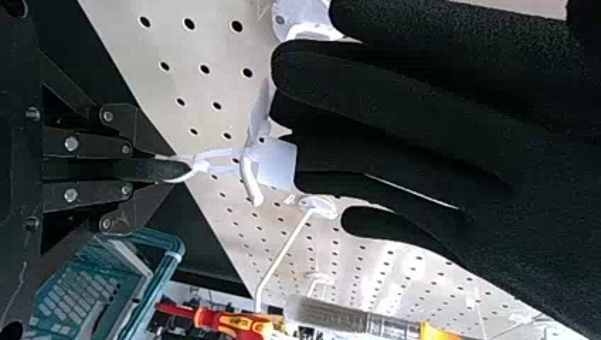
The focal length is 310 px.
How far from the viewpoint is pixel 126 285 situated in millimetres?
441

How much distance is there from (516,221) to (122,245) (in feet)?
1.436

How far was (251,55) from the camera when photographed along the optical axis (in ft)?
0.583

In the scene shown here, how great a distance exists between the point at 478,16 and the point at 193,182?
0.925ft

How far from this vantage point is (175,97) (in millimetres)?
219

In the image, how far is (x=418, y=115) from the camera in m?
0.080

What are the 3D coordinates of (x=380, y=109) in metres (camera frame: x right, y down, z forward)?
(0.022, -0.016, 0.084)

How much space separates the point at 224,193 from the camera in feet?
1.005

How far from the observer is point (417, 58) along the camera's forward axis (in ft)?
0.263

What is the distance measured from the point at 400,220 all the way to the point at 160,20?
16.9 centimetres

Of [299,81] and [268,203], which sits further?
[268,203]

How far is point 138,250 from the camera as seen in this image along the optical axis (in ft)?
1.488

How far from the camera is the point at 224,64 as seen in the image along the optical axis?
18.7 centimetres

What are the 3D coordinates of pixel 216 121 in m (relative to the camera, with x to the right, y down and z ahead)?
(-0.063, -0.036, 0.228)

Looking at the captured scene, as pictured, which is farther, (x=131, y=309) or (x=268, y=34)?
(x=131, y=309)

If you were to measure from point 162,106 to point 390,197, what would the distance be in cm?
18.9

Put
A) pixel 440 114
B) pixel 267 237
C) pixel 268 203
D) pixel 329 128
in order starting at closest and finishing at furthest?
pixel 440 114 < pixel 329 128 < pixel 268 203 < pixel 267 237

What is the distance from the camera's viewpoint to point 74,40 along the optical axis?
26.6cm

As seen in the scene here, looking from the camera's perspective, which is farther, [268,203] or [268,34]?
[268,203]

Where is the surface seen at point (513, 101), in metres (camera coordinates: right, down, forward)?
(0.052, -0.017, 0.075)

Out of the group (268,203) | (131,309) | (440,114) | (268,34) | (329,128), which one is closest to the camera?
(440,114)

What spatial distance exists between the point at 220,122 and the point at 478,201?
0.184 meters

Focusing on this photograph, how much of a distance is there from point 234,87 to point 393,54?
13.6 centimetres
